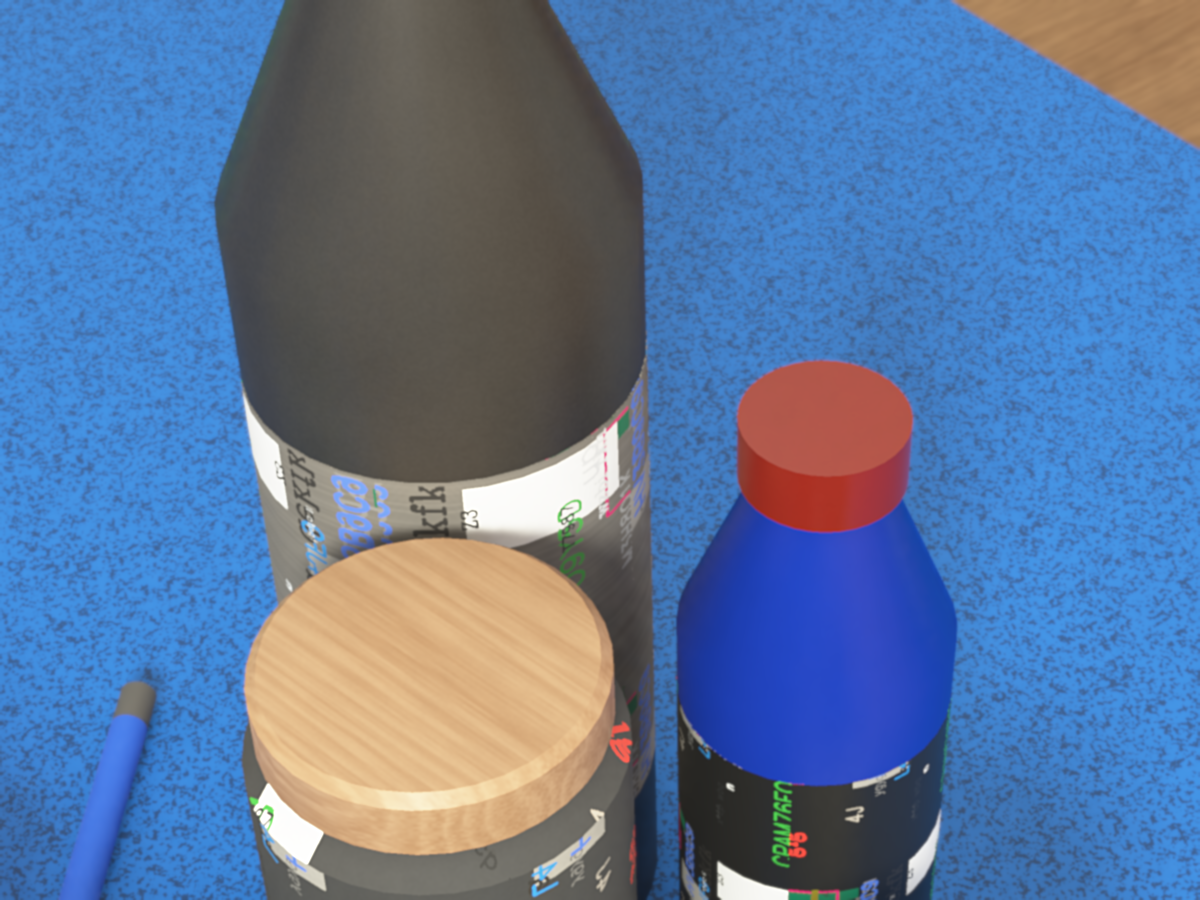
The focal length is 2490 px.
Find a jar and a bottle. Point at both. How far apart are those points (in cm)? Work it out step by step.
Jar: pixel (439, 733), depth ≈ 40.2 cm
Bottle: pixel (814, 657), depth ≈ 43.5 cm
Gap across the image ≈ 6.4 cm
Depth gap = 43.5 − 40.2 = 3.3 cm
Distance = √(gap across the image² + depth gap²) = √(6.4² + 3.3²) = 7.2 cm
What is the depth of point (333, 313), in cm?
41.5
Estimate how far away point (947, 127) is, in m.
0.771
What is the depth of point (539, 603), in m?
0.424
